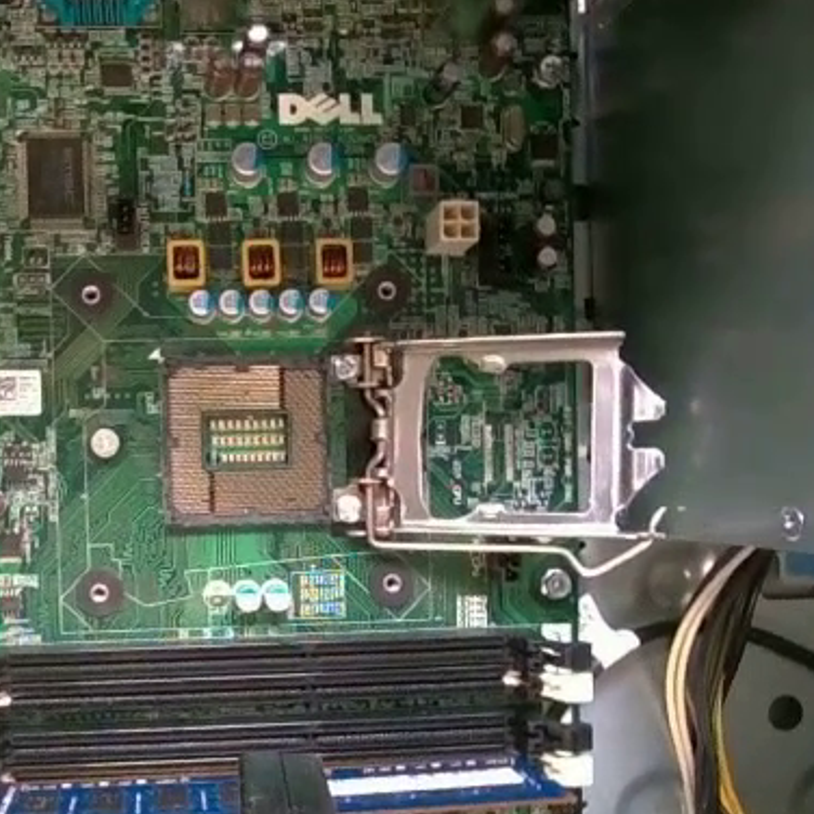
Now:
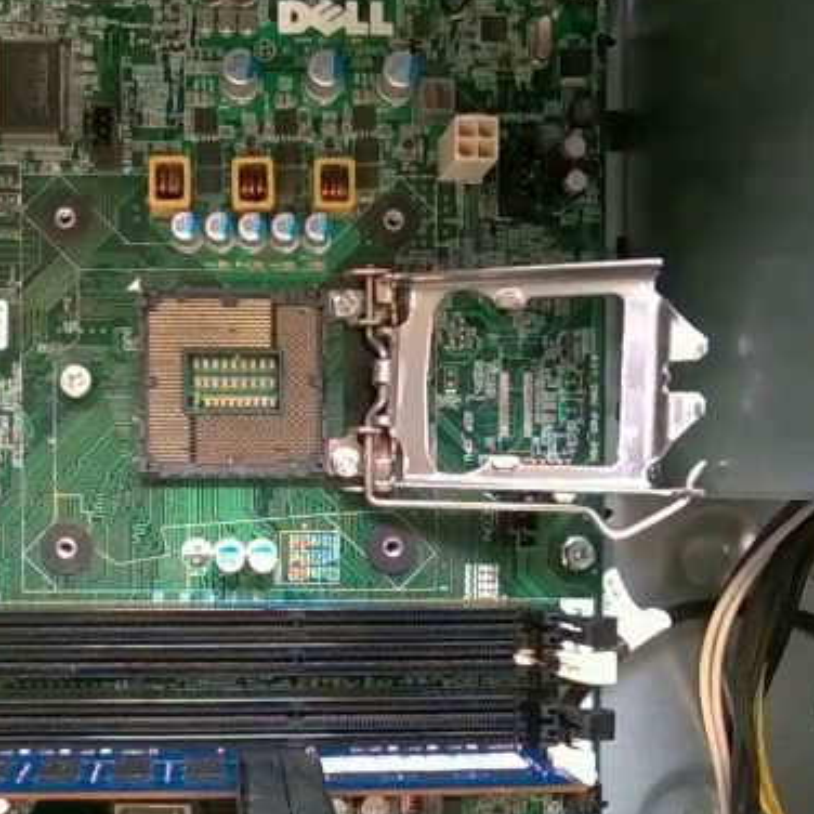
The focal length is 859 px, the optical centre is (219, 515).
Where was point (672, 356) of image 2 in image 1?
[634, 416]
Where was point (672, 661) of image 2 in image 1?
[642, 675]
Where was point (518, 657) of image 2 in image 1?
[506, 678]
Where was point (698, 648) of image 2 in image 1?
[664, 663]
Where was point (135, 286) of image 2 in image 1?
[155, 355]
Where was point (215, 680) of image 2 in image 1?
[237, 708]
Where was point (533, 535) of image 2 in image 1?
[517, 571]
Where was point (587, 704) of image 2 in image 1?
[567, 719]
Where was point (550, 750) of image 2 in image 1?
[539, 762]
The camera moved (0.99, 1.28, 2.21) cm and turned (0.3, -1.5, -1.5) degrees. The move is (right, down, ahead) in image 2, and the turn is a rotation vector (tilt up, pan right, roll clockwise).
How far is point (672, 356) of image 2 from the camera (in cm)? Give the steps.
In image 1: (634, 416)
Lens distortion: small
Corrected for the turn = (634, 416) rotated by (-0.3, 1.5, 1.5) degrees = (664, 431)
Shift in y = 431 - 356 = 75 px
Pixels from centre = 431 - 515 = -84 px
Depth = (focal length · move down - pixels from centre · move ahead) / shift = (859 · 1.28 - (-84) · 2.21) / 75 = (1099.52 - (-185.64)) / 75 = 1285.16 / 75 = 17.1 cm
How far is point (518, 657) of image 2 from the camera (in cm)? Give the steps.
In image 1: (506, 678)
Lens distortion: small
Corrected for the turn = (506, 678) rotated by (-0.3, 1.5, 1.5) degrees = (527, 692)
Shift in y = 692 - 657 = 35 px
Pixels from centre = 692 - 515 = 177 px
Depth = (focal length · move down - pixels from centre · move ahead) / shift = (859 · 1.28 - 177 · 2.21) / 35 = (1099.52 - 391.17) / 35 = 708.35 / 35 = 20.2 cm
